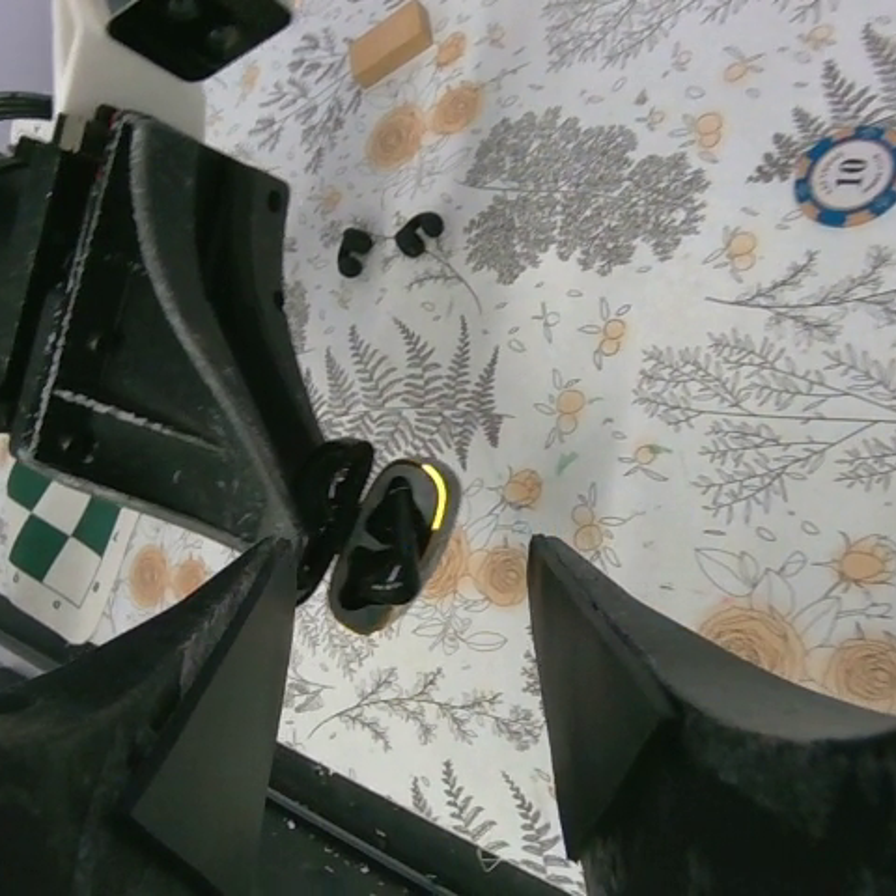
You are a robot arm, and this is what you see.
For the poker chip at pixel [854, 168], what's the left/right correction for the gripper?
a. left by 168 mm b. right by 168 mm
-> b
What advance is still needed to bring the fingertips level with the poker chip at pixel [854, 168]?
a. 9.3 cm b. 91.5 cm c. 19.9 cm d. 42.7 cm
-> c
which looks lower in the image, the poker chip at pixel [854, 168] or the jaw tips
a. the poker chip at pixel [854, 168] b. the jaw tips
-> b
